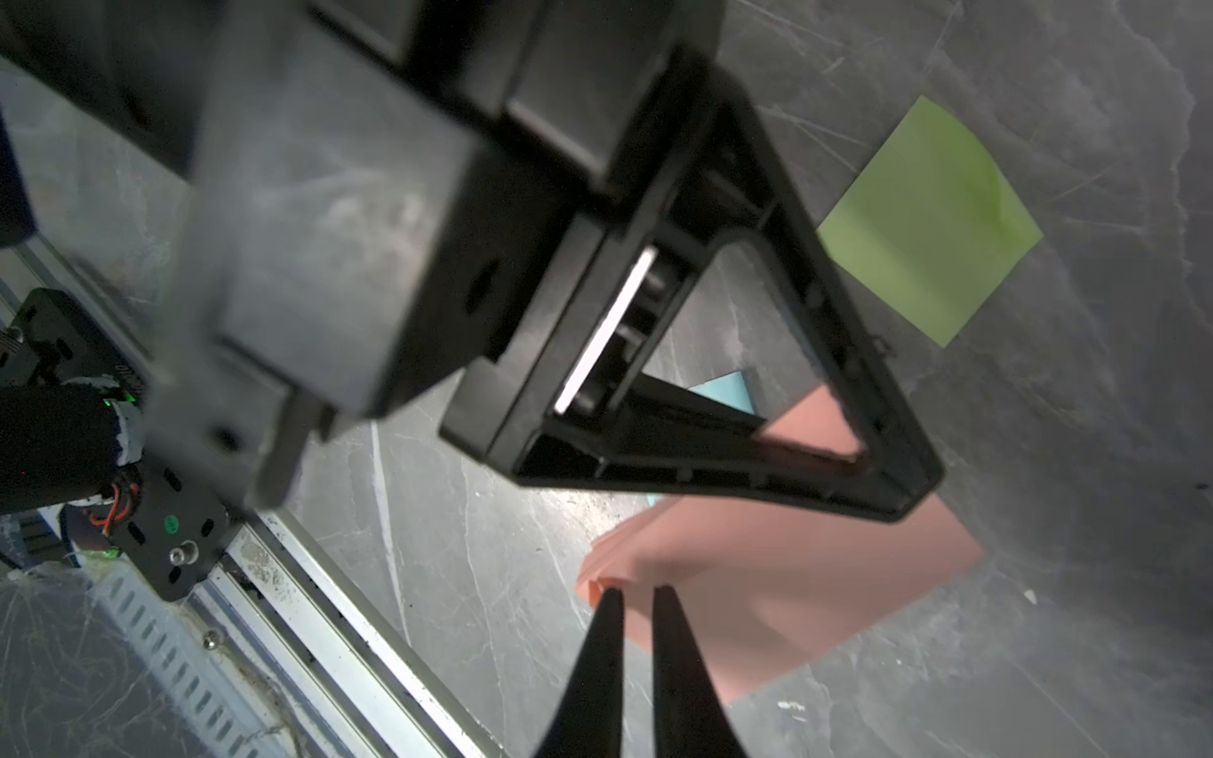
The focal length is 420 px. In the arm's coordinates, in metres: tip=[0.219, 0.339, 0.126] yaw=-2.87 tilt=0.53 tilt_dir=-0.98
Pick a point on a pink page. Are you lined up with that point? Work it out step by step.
Pink page: pixel (785, 580)
Where the gripper would land: (670, 490)
Error right in the picture ≈ 0.034 m
Error up in the picture ≈ 0.007 m (measured parallel to the ground, though from here the point appears below the landing spot)
Picture right, in the arm's axes = (cos(yaw), sin(yaw)) = (cos(-2.87), sin(-2.87)) = (-0.963, -0.268)
Picture up, in the arm's axes = (-sin(yaw), cos(yaw)) = (0.268, -0.963)
Move = error right * picture right + error up * picture up = 0.034 * (-0.963, -0.268) + 0.007 * (0.268, -0.963) = (-0.031, -0.016) m
New position = tip + move = (0.219, 0.339) + (-0.031, -0.016) = (0.188, 0.323) m
Length of the move = sqrt((-0.031)^2 + (-0.016)^2) = 0.035 m
Lined up (within 0.02 m)? 0.035 >= 0.02, so no
